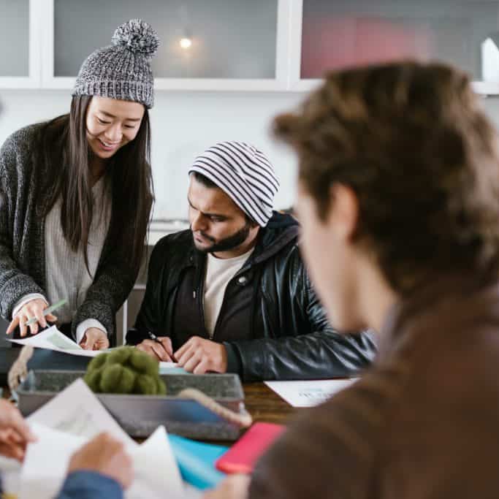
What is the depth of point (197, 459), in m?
1.152
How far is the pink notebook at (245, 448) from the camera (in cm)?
118.8
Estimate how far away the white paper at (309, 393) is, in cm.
153.7
